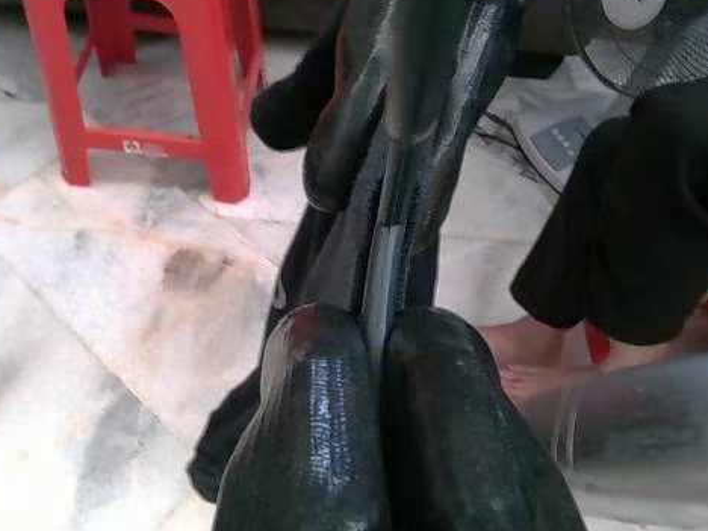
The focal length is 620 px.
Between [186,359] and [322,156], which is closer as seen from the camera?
[322,156]

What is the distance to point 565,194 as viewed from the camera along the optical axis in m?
0.733

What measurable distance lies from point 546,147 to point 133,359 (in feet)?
2.859

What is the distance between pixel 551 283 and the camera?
792mm

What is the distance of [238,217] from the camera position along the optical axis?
110.0cm

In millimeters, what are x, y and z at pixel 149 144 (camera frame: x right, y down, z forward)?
(-344, -203, 1015)

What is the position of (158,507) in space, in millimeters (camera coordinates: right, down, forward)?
(-265, 328, 799)

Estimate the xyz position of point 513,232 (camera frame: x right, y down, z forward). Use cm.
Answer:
(29.9, -6.2, 116.3)

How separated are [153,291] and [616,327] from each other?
0.684m

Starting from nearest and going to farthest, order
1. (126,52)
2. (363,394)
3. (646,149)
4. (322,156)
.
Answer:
(363,394) < (322,156) < (646,149) < (126,52)

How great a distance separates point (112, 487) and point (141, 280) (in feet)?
1.098

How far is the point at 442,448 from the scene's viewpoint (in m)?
0.063

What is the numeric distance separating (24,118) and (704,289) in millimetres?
1139

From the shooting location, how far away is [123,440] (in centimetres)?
83.9

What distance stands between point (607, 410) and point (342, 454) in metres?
0.326

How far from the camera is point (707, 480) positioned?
298 mm

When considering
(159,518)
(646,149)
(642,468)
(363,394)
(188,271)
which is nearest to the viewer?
(363,394)

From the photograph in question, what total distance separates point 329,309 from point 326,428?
26 mm

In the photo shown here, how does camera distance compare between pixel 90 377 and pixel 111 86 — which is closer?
pixel 90 377

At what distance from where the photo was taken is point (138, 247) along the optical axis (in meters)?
1.022

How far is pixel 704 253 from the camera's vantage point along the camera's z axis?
617mm

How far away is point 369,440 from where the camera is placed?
0.206 feet

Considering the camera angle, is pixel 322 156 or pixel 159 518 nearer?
pixel 322 156
